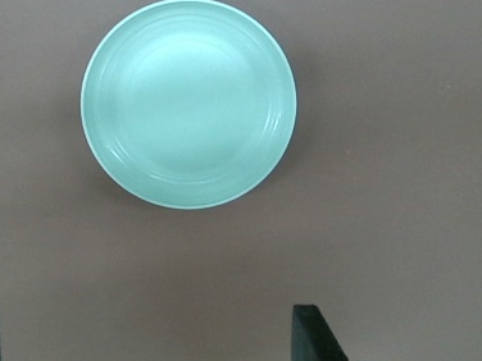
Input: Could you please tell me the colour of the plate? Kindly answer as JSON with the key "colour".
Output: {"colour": "light green"}
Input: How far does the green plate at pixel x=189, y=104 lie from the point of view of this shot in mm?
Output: The depth is 475 millimetres.
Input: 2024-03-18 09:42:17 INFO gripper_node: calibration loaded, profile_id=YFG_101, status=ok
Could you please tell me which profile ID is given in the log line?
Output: YFG_101
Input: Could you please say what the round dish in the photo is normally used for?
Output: Serving or eating food
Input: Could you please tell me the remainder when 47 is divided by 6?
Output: The remainder is 5
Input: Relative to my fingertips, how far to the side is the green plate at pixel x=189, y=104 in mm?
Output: It comes to 20 millimetres to the right.
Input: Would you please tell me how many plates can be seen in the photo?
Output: There is one plate in the photo.
